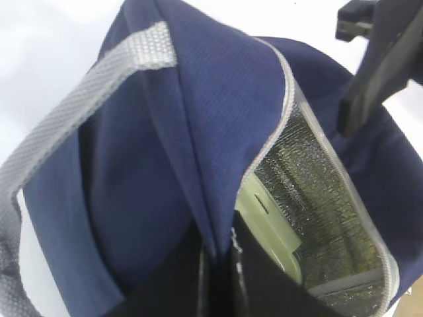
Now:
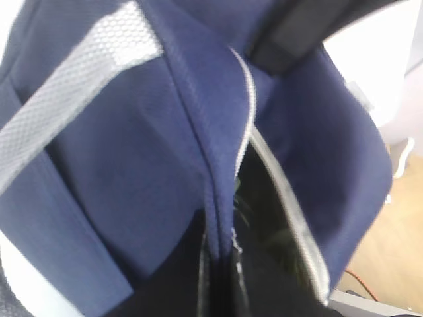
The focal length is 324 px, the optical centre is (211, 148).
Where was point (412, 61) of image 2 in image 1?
out of view
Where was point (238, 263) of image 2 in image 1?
on the gripper
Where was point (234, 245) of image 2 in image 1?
on the gripper
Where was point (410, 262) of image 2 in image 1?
out of view
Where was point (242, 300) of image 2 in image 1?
on the gripper
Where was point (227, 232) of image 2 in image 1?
on the gripper
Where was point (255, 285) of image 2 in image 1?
on the gripper
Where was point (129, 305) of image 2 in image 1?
on the gripper
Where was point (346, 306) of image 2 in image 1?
out of view
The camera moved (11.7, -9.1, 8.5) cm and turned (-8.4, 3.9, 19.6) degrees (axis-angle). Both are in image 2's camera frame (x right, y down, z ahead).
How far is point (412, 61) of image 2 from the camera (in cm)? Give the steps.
In image 1: out of view, so can't triangulate
Depth by eye ≈ 98.2 cm
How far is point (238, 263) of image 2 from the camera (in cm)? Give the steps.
In image 1: it moves with the camera, so can't triangulate
Depth by eye ≈ 8.2 cm
